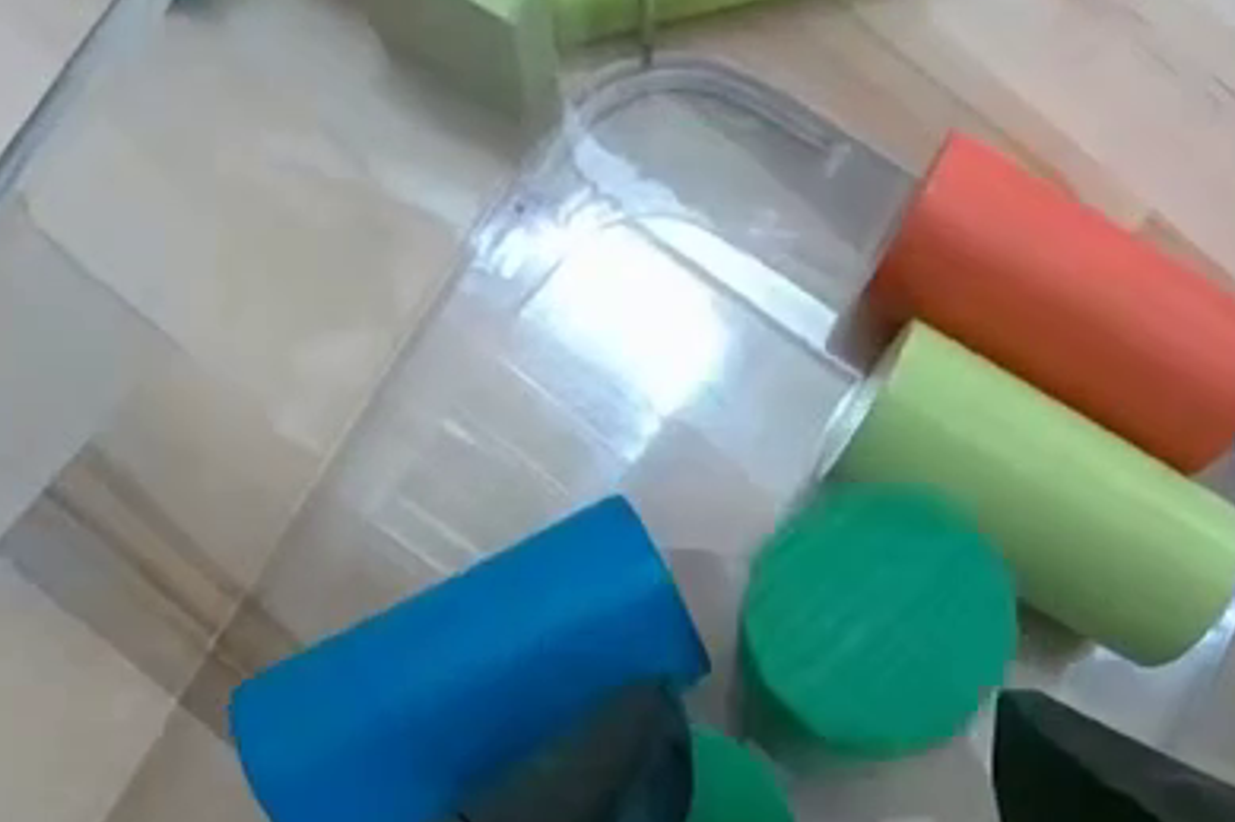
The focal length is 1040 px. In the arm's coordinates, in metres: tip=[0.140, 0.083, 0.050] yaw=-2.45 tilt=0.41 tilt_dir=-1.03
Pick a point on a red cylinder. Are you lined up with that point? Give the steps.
Red cylinder: pixel (1011, 265)
Where the gripper would land: (783, 682)
Offset right in the picture ≈ 0.031 m
Offset up in the picture ≈ 0.063 m
Picture right, in the arm's axes = (cos(yaw), sin(yaw)) = (cos(-2.45), sin(-2.45)) = (-0.770, -0.638)
Picture up, in the arm's axes = (-sin(yaw), cos(yaw)) = (0.638, -0.770)
Move = offset right · picture right + offset up · picture up = 0.031 · (-0.770, -0.638) + 0.063 · (0.638, -0.770) = (0.016, -0.068) m
Target = tip + move = (0.140, 0.083) + (0.016, -0.068) = (0.156, 0.015) m
Distance to move = √(0.016² + (-0.068)²) = 0.070 m
Lined up (within 0.02 m)? 0.070 ≥ 0.02, so no
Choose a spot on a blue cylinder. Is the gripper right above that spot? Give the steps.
Blue cylinder: pixel (401, 709)
Where the gripper would land: (783, 682)
Offset right in the picture ≈ -0.052 m
Offset up in the picture ≈ 0.000 m
Picture right, in the arm's axes = (cos(yaw), sin(yaw)) = (cos(-2.45), sin(-2.45)) = (-0.770, -0.638)
Picture up, in the arm's axes = (-sin(yaw), cos(yaw)) = (0.638, -0.770)
Move = offset right · picture right + offset up · picture up = -0.052 · (-0.770, -0.638) + 0.000 · (0.638, -0.770) = (0.040, 0.033) m
Target = tip + move = (0.140, 0.083) + (0.040, 0.033) = (0.180, 0.116) m
Distance to move = √(0.040² + 0.033²) = 0.052 m
Lined up (within 0.02 m)? 0.052 ≥ 0.02, so no
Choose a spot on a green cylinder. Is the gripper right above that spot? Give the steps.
Green cylinder: pixel (1122, 541)
Where the gripper would land: (783, 682)
Offset right in the picture ≈ 0.046 m
Offset up in the picture ≈ 0.022 m
Picture right, in the arm's axes = (cos(yaw), sin(yaw)) = (cos(-2.45), sin(-2.45)) = (-0.770, -0.638)
Picture up, in the arm's axes = (-sin(yaw), cos(yaw)) = (0.638, -0.770)
Move = offset right · picture right + offset up · picture up = 0.046 · (-0.770, -0.638) + 0.022 · (0.638, -0.770) = (-0.021, -0.046) m
Target = tip + move = (0.140, 0.083) + (-0.021, -0.046) = (0.119, 0.037) m
Distance to move = √((-0.021)² + (-0.046)²) = 0.051 m
Lined up (within 0.02 m)? 0.051 ≥ 0.02, so no
